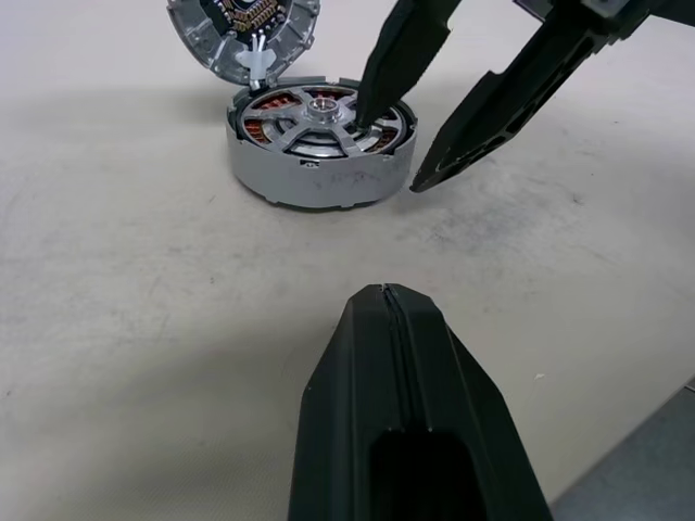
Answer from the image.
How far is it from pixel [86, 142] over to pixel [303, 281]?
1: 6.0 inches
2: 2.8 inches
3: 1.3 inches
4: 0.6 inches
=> 1
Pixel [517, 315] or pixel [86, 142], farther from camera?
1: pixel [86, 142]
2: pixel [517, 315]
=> 1
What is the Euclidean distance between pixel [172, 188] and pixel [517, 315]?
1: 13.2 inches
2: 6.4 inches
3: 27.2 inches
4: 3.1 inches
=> 2
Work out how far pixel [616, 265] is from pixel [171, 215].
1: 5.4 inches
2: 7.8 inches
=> 2
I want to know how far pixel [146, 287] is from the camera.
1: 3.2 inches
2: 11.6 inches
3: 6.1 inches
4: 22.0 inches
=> 3
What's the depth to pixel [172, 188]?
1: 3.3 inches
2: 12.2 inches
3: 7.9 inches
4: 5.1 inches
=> 3
